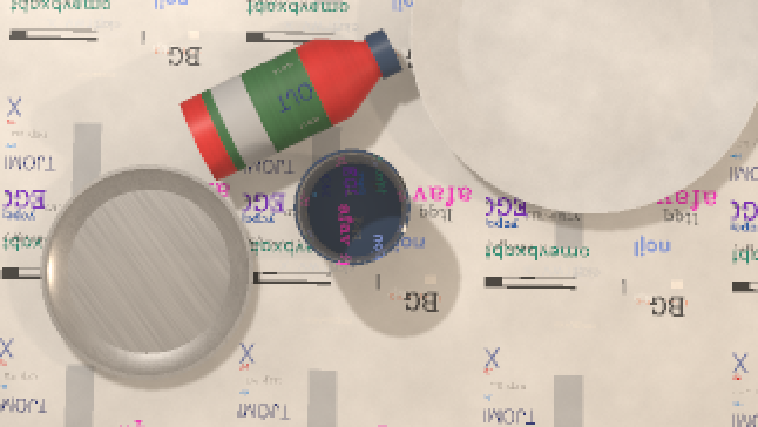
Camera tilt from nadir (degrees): 1 degree
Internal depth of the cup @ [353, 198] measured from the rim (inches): 3 inches
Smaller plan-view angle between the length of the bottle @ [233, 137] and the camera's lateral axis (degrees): 26 degrees
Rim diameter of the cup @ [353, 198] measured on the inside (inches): 3 inches
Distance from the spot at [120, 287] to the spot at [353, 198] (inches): 6 inches
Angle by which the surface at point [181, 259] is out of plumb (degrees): 90 degrees
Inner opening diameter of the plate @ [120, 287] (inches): 5 inches
